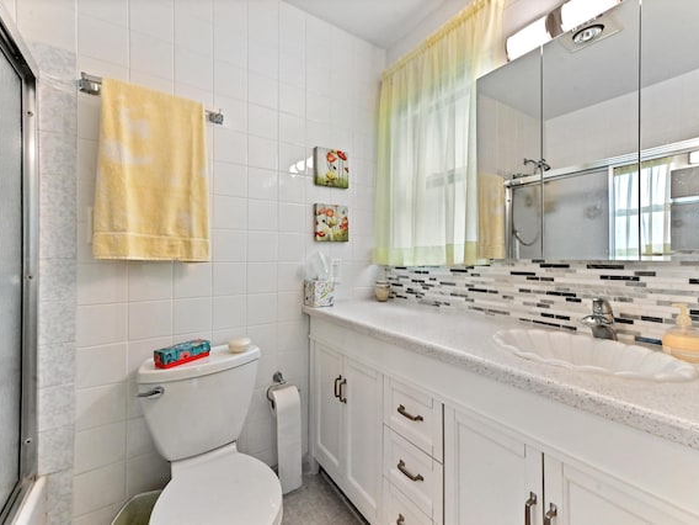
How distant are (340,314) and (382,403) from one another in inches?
16.7

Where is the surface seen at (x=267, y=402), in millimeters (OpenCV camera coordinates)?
(-415, 707, 1580)

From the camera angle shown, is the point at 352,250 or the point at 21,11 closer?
the point at 21,11

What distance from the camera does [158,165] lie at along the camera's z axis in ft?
4.12

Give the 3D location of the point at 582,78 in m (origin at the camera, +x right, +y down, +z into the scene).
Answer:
(0.83, -0.66, 1.13)

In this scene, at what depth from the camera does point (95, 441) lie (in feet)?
3.97

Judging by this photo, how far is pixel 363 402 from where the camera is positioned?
130 centimetres

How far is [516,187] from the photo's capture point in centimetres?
132

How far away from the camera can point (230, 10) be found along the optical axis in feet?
4.90

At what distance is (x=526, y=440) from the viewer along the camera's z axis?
29.9 inches

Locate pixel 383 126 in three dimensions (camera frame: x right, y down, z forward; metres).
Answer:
(0.21, -0.83, 1.92)

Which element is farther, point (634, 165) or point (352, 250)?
point (352, 250)

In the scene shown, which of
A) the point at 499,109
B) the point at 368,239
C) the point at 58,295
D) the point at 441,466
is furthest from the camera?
the point at 368,239

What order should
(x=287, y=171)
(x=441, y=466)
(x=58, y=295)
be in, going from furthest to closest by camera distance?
(x=287, y=171) > (x=58, y=295) > (x=441, y=466)

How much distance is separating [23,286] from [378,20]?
6.71ft

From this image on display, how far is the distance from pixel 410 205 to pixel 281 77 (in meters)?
0.97

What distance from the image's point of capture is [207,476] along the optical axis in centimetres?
109

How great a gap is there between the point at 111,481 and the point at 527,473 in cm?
150

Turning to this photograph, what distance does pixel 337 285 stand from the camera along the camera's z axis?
1.84m

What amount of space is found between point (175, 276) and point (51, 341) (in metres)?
0.46

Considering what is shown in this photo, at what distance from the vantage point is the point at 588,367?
0.73m

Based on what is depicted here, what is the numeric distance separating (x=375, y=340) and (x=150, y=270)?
38.7 inches
